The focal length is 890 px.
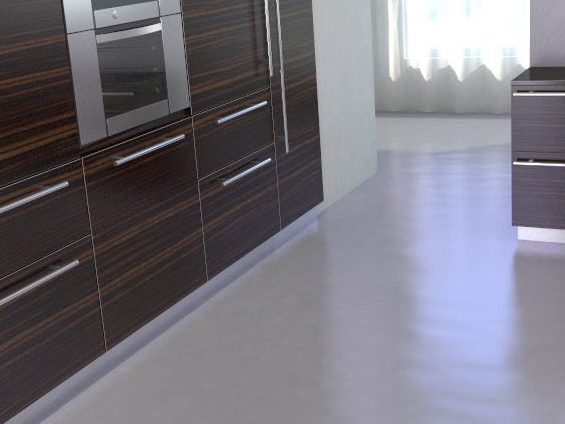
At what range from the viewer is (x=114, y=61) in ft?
11.2

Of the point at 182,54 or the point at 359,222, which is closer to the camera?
the point at 182,54

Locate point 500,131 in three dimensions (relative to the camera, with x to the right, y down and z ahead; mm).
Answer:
(1772, -660, 7366)

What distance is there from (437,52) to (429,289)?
437cm

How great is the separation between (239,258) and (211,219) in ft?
1.19

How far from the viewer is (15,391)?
305 cm

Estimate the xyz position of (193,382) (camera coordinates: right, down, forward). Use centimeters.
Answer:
(-35, 66, 345)

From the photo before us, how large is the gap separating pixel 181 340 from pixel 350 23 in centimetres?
277

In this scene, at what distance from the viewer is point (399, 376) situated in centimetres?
340

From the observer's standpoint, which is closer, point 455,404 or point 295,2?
point 455,404

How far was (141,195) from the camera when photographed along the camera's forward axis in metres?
3.66

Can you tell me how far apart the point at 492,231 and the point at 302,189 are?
1.07 metres

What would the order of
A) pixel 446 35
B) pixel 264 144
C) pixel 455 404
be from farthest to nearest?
1. pixel 446 35
2. pixel 264 144
3. pixel 455 404

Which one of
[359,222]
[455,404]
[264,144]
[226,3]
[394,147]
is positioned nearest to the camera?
[455,404]

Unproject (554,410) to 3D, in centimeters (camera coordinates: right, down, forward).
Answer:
(92, 67, 311)

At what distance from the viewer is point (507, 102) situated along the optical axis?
797 cm

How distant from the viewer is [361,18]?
592 centimetres

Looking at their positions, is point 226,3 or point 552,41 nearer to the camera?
point 226,3

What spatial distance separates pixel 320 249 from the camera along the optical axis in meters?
4.85

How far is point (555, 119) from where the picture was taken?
4.48 meters

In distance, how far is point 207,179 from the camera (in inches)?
163

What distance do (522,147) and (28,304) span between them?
2.68 meters

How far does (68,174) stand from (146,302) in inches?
30.3
